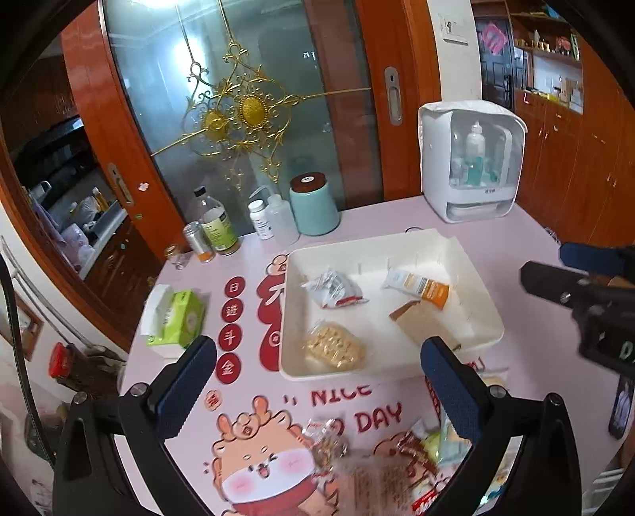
Input: Give the depth of the spot at pixel (448, 189) relative to the camera.
(A) 58.4 inches
(B) 10.4 inches
(C) 32.9 inches
(D) 18.5 inches
Output: D
Input: Which is nearer to us in this shot, the spot at pixel (426, 151) or the spot at pixel (382, 340)?
(A) the spot at pixel (382, 340)
(B) the spot at pixel (426, 151)
Output: A
Input: Need depth of the spot at pixel (352, 116) from the camera.
(A) 86.4 inches
(B) 42.5 inches
(C) 10.3 inches
(D) 20.9 inches
Output: D
Input: Is the spot at pixel (112, 348) nearer the camera than the spot at pixel (381, 312), or is it the reverse?
(A) the spot at pixel (112, 348)
(B) the spot at pixel (381, 312)
Output: B
Input: What is the distance between the camera and the spot at pixel (278, 342)?
(A) 23.5 inches
(B) 47.0 inches
(C) 33.3 inches
(D) 16.6 inches
Output: D
